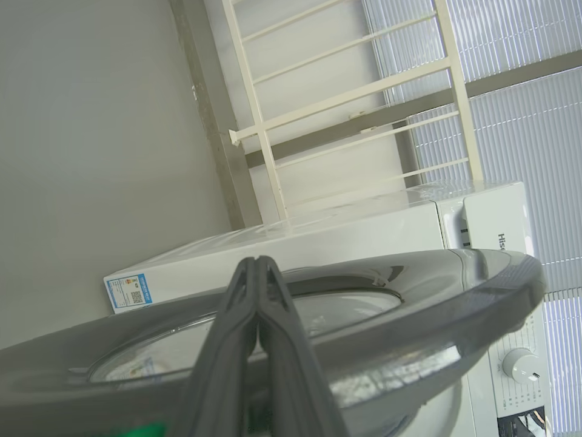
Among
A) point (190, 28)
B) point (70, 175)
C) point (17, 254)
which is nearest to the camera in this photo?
point (17, 254)

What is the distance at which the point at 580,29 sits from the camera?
118.8 centimetres

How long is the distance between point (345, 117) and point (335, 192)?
33.0cm

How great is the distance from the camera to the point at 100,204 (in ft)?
2.097

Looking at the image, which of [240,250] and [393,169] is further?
[393,169]

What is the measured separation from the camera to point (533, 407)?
488mm

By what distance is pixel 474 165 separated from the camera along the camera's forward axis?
46.46 inches

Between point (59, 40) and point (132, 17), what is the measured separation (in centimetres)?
36.0

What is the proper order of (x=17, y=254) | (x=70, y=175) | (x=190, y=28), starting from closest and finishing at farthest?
(x=17, y=254) < (x=70, y=175) < (x=190, y=28)

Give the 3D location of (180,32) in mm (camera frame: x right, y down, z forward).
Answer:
(-443, -746, 1128)

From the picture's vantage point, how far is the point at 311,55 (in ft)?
3.954

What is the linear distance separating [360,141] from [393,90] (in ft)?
0.785

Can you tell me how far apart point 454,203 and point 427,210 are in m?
0.047

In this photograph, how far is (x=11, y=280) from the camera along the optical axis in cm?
44.2

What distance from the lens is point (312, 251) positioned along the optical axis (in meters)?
0.495

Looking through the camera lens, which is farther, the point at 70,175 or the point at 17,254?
the point at 70,175

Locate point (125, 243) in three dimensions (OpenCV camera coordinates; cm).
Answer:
(-40.1, 6.3, 68.6)

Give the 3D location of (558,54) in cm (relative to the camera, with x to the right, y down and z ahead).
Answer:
(107.4, -66.1, 122.0)

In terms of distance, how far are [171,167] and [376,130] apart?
0.862 meters

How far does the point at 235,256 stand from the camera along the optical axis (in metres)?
0.524

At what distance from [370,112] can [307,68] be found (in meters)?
0.325

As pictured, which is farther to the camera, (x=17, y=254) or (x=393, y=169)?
(x=393, y=169)

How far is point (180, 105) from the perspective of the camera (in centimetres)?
105.5
